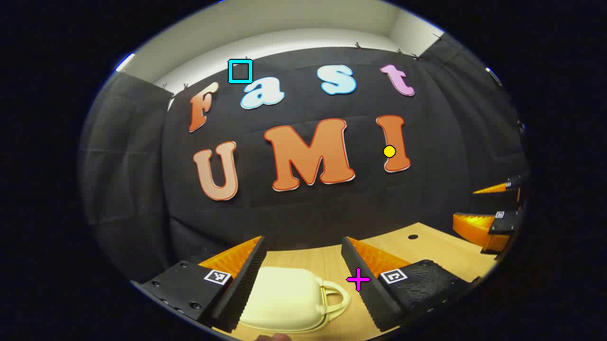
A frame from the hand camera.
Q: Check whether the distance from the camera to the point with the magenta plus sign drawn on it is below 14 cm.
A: yes
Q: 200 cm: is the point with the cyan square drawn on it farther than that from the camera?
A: no
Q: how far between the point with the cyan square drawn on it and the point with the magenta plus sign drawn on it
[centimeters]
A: 110.2
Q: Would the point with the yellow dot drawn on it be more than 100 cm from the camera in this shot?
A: no
